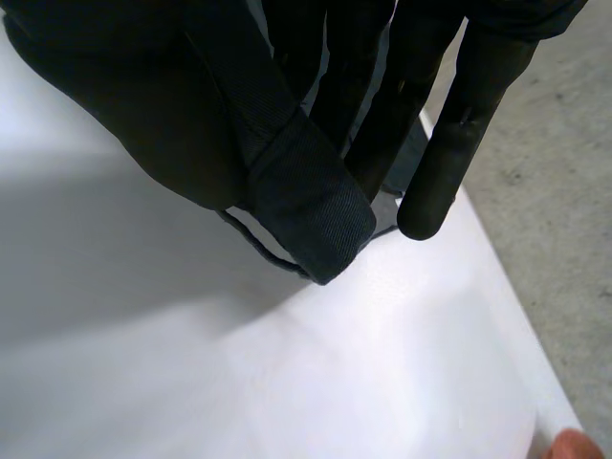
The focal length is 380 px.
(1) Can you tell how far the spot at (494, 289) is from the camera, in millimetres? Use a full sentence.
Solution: The camera is separated from the spot at (494, 289) by 518 millimetres.
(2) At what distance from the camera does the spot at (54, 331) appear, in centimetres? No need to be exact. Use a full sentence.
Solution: The spot at (54, 331) has a depth from the camera of 14 centimetres.
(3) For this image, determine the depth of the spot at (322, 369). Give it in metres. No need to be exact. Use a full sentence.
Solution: The distance between the lens and the spot at (322, 369) is 0.23 metres.
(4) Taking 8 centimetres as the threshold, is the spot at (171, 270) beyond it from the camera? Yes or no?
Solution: Yes
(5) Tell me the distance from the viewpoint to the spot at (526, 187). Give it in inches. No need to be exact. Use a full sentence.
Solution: From the viewpoint of this photo, the spot at (526, 187) is 23 inches away.
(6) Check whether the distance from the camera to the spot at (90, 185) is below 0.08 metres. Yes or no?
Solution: No
